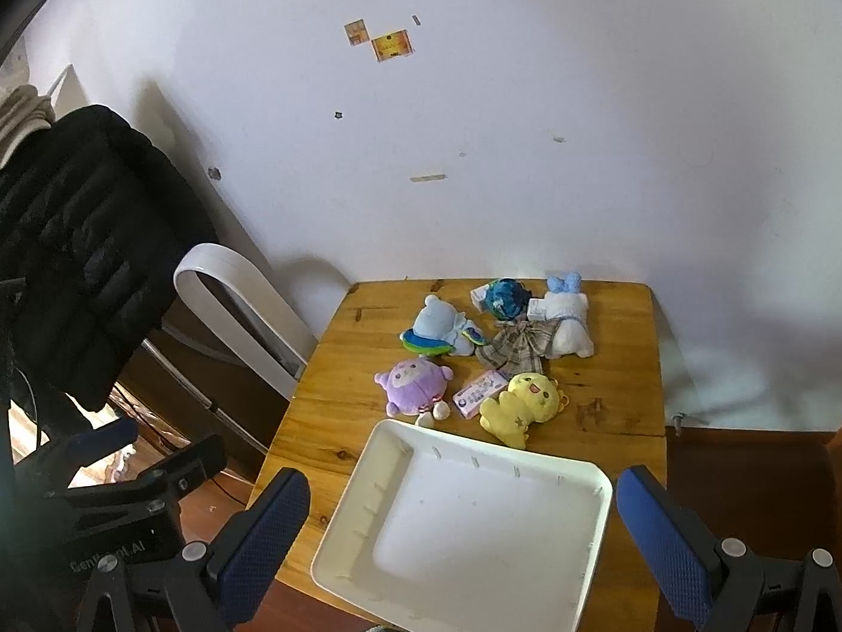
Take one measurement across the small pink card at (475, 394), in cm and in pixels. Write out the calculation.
Real size ≈ 8.7 cm
Opposite edges: (458, 411), (499, 372)
Apparent size = √((499 − 458)² + (411 − 372)²) = 57 px
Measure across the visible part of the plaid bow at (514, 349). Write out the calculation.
Real size ≈ 10.6 cm
Opposite edges: (505, 377), (525, 318)
Apparent size = √((525 − 505)² + (377 − 318)²) = 62 px
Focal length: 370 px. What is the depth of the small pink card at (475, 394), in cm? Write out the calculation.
Depth = focal length × real size ÷ apparent size = 370 × 8.7 ÷ 57 = 56.5 cm
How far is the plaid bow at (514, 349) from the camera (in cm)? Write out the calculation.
Depth = focal length × real size ÷ apparent size = 370 × 10.6 ÷ 62 = 63.3 cm
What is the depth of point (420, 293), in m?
0.74
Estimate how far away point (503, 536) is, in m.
0.42
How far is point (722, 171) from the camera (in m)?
0.38
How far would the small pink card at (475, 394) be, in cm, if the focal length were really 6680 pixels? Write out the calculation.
Depth = focal length × real size ÷ apparent size = 6680 × 8.7 ÷ 57 = 1019.6 cm
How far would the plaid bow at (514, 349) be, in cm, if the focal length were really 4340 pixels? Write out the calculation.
Depth = focal length × real size ÷ apparent size = 4340 × 10.6 ÷ 62 = 742.0 cm
